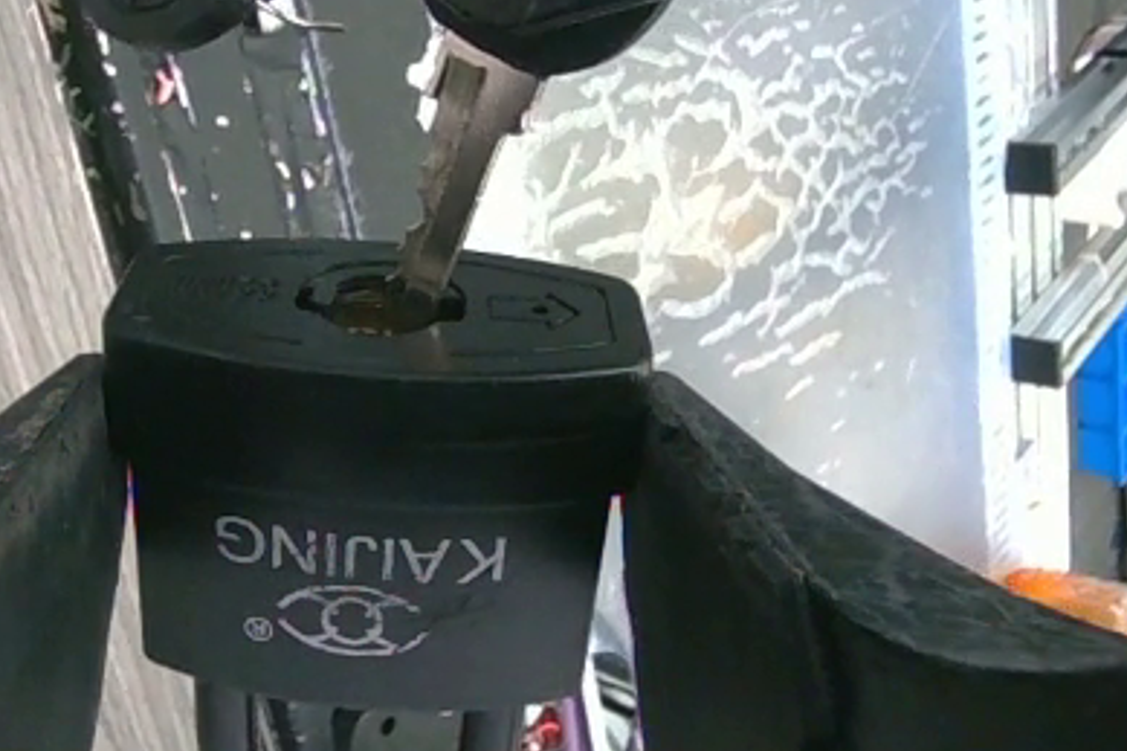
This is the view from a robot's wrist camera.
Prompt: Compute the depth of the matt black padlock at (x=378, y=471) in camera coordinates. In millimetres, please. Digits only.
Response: 122

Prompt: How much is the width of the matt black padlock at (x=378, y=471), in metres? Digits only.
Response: 0.050

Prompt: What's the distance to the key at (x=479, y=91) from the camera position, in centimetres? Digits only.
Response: 11.8

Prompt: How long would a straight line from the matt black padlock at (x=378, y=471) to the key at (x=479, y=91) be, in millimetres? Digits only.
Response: 38

